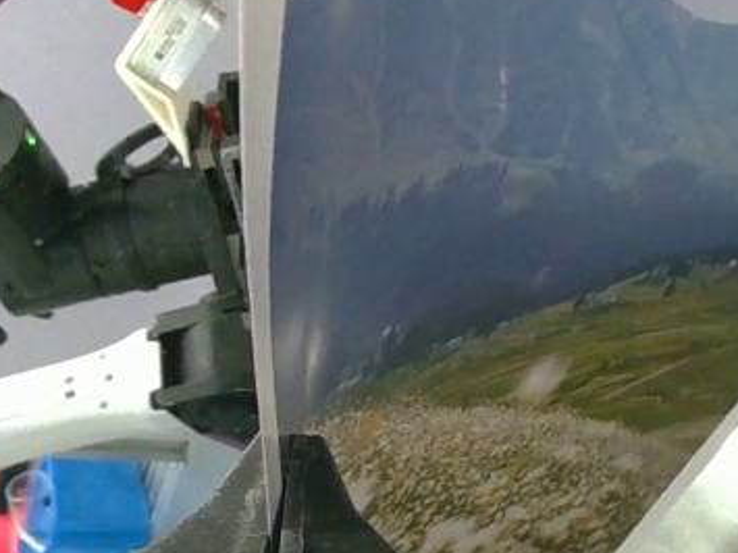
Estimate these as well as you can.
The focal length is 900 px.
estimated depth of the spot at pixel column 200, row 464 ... 90.8 centimeters
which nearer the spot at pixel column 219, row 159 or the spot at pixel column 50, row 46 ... The spot at pixel column 219, row 159
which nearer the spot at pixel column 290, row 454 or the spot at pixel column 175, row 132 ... The spot at pixel column 290, row 454
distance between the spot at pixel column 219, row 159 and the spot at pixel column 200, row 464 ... 58.2 centimeters
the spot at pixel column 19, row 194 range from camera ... 37.3 centimeters
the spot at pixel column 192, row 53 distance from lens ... 37.7 centimeters
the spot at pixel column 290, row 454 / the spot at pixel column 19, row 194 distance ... 28.8 centimeters
